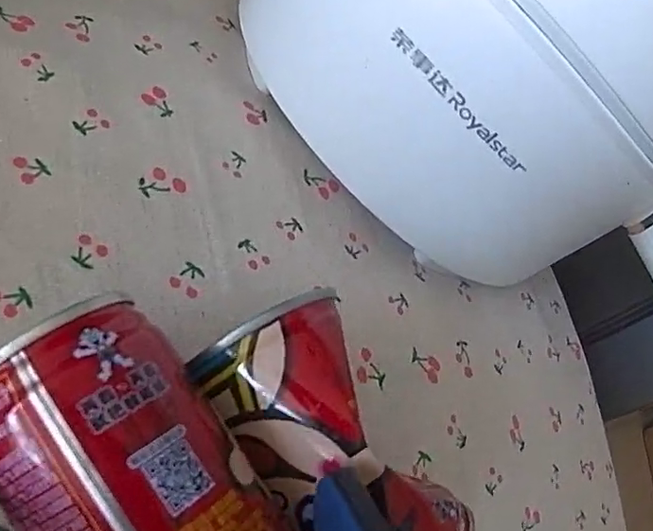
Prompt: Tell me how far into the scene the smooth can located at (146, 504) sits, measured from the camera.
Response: Approx. 92 mm

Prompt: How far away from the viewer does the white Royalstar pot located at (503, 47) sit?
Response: Approx. 176 mm

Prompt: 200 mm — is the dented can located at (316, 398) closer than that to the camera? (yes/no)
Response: Yes

